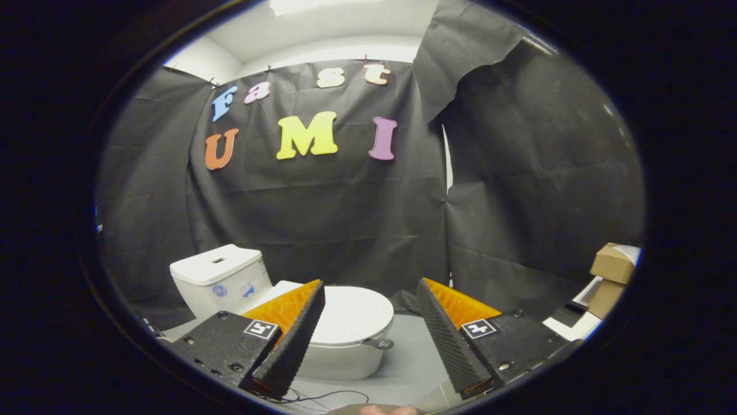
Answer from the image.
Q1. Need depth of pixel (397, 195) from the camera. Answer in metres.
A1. 1.138 metres

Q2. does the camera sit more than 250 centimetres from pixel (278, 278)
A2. No

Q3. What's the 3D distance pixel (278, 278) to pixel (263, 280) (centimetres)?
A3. 65.5 centimetres

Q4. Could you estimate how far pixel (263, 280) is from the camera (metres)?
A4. 0.595 metres

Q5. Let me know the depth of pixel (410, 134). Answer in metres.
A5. 1.080 metres

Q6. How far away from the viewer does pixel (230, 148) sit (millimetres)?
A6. 1001 millimetres

